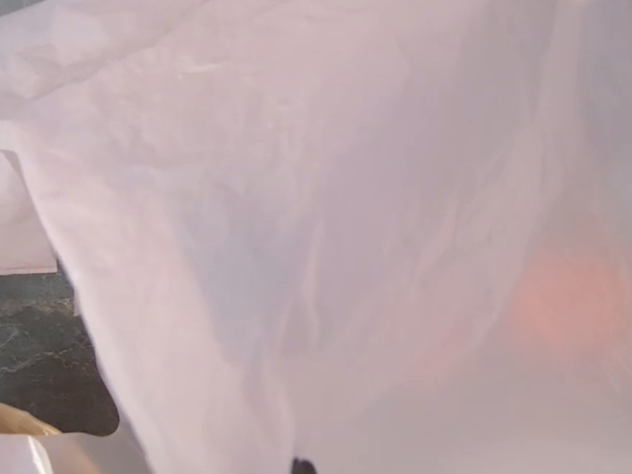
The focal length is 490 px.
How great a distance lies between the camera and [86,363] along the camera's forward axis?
31.2 centimetres

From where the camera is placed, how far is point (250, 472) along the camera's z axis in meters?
0.226

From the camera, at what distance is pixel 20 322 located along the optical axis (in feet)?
1.036

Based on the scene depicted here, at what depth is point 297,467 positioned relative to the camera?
101 millimetres
